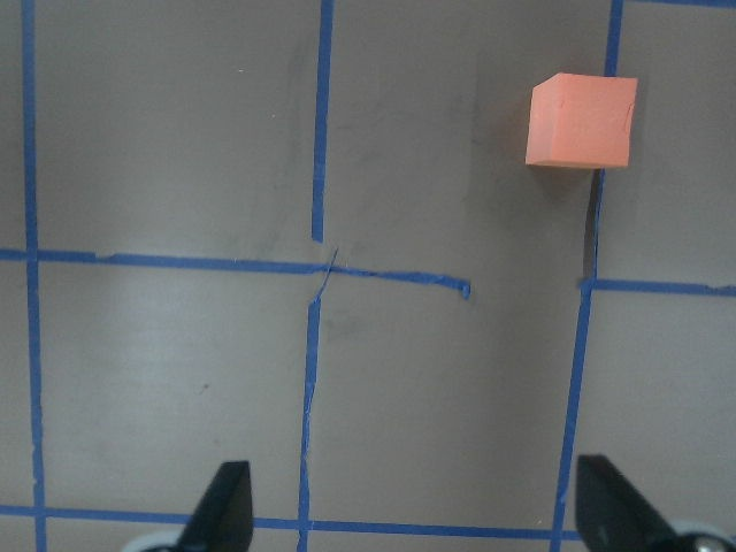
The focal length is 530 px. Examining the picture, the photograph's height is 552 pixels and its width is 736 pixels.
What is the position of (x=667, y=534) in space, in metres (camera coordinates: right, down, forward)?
(0.062, 0.053, 0.111)

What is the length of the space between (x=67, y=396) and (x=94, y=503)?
10.5 centimetres

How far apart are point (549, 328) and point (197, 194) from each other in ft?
1.07

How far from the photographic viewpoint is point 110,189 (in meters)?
0.45

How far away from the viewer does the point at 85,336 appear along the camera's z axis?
46.8 cm

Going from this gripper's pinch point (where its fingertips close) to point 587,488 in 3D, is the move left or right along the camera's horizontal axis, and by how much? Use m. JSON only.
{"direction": "right", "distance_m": 0.044}

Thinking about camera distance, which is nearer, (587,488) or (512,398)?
(587,488)

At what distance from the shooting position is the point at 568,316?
47.0 centimetres

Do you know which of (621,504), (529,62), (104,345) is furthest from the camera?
(104,345)

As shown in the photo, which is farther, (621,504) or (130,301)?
(130,301)

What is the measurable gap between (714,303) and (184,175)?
473mm

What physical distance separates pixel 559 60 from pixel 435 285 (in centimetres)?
21.3

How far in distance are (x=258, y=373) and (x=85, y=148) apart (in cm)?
23.9

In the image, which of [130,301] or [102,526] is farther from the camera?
[102,526]

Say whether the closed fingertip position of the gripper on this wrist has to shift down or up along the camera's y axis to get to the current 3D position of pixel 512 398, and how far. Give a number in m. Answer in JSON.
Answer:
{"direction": "down", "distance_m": 0.051}

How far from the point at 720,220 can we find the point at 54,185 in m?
0.57

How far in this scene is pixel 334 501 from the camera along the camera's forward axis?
494mm

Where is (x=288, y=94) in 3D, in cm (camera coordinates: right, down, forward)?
(-6.7, -15.1, 44.0)

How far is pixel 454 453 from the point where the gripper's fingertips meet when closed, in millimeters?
349

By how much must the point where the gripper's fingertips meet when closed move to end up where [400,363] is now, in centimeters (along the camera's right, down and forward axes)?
(1.6, 1.9, 31.4)

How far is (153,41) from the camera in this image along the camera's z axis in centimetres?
43.3

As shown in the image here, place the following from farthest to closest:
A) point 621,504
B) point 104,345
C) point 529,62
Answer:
point 104,345 → point 529,62 → point 621,504

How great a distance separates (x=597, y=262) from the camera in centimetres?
46.4

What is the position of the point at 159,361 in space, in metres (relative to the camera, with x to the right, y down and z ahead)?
(-0.186, 0.074, 0.472)

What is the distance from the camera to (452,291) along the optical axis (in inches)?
18.33

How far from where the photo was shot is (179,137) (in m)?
0.44

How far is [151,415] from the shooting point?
0.48m
